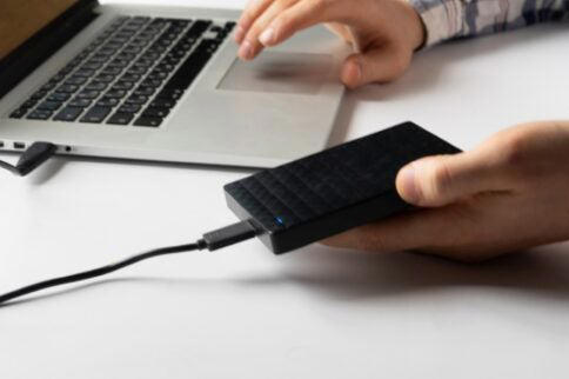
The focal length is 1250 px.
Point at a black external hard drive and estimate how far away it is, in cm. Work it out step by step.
Location: (332, 188)
Opposite edges: (242, 219), (454, 146)
Apparent size = √((454 - 242)² + (219 - 146)²) = 224 px
Real size ≈ 11.6 cm
Distance from the camera = focal length · real size / apparent size = 1250 · 11.6 / 224 = 64.7 cm
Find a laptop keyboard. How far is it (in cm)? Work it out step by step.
Location: (128, 73)
Opposite edges: (13, 118), (234, 24)
Apparent size = √((234 - 13)² + (118 - 24)²) = 240 px
Real size ≈ 15.8 cm
Distance from the camera = focal length · real size / apparent size = 1250 · 15.8 / 240 = 82.3 cm
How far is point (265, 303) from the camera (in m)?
0.621
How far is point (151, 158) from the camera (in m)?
0.731
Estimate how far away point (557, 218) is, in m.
0.642
